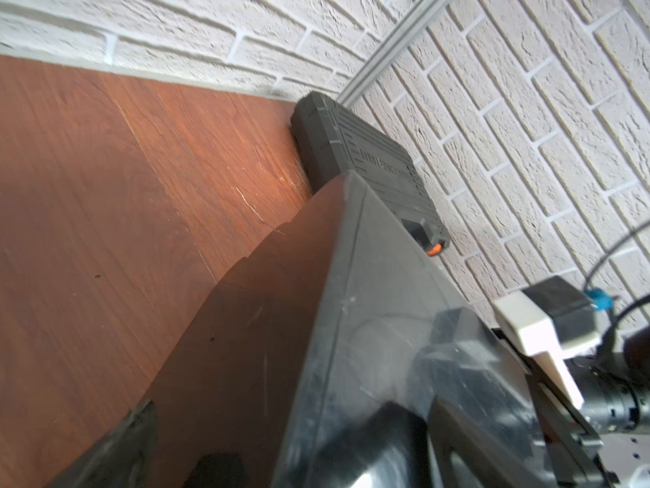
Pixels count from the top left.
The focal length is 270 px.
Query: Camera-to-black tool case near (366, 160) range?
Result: About 19.5 inches.
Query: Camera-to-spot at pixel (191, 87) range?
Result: About 14.5 inches.
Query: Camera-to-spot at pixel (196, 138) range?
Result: About 13.2 inches.
